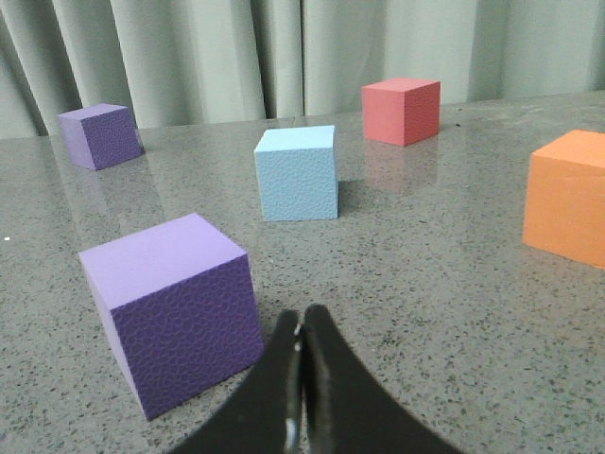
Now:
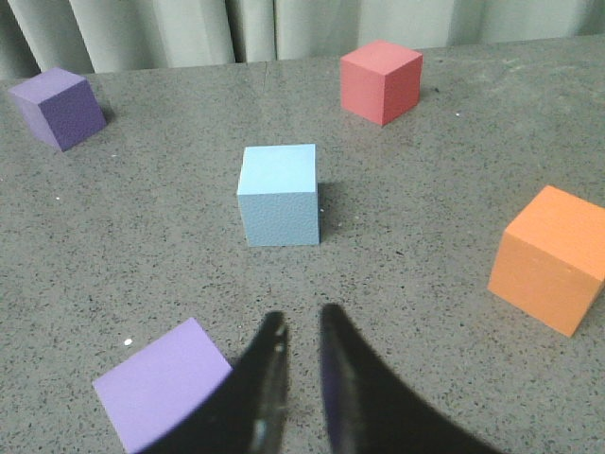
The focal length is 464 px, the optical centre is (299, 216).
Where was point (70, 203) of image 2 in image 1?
[94, 200]
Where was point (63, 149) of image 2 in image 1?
[97, 169]
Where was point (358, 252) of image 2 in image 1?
[379, 222]
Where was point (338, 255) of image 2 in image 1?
[357, 225]
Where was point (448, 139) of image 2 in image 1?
[471, 151]
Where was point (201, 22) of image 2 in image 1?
[237, 81]
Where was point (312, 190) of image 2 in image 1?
[329, 147]
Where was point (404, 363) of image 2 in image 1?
[429, 298]
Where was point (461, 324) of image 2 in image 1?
[495, 269]
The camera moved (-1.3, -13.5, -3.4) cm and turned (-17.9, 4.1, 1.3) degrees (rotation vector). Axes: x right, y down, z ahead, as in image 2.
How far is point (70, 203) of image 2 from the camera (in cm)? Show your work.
Match in image 1: (94, 200)
Lens distortion: small
With the camera's turn undone = (94, 200) rotated by (17.9, -4.1, -1.3) degrees = (36, 50)
Disparity in y = 50 - 203 = -153 px
Pixels from centre = 50 - 216 = -166 px
Depth = (focal length * move down - pixels from centre * move ahead) / disparity = (464 * (-13.5) - (-166) * (-3.4)) / (-153) = (-6264 - 564.4) / (-153) = -6828.4 / (-153) = 44.6 cm
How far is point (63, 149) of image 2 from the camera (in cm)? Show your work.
Match in image 1: (97, 169)
Lens distortion: small
With the camera's turn undone = (97, 169) rotated by (17.9, -4.1, -1.3) degrees = (33, 13)
Disparity in y = 13 - 149 = -136 px
Pixels from centre = 13 - 216 = -203 px
Depth = (focal length * move down - pixels from centre * move ahead) / disparity = (464 * (-13.5) - (-203) * (-3.4)) / (-136) = (-6264 - 690.2) / (-136) = -6954.2 / (-136) = 51.1 cm
